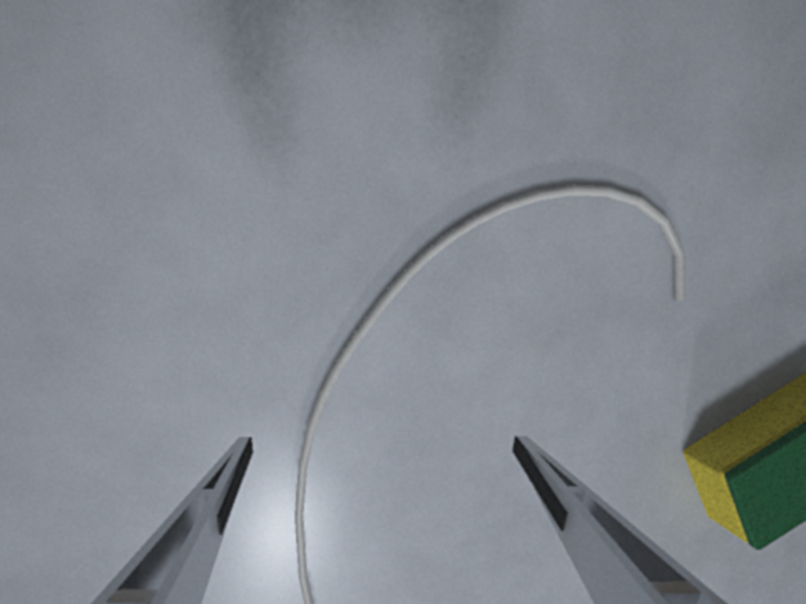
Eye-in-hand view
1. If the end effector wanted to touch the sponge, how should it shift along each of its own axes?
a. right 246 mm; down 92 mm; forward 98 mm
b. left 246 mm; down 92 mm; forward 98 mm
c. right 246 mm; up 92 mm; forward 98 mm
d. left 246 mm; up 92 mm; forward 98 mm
a
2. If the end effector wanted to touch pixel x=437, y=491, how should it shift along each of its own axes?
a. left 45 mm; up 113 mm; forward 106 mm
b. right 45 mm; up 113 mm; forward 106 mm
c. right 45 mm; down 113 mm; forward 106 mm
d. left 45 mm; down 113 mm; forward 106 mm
c
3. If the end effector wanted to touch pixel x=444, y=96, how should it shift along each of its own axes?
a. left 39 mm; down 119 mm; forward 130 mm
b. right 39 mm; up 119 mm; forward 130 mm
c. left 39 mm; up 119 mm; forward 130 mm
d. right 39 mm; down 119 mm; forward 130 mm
b
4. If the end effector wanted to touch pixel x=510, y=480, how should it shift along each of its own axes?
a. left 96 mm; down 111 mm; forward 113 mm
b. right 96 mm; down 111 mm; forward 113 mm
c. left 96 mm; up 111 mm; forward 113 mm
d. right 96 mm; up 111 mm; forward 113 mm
b
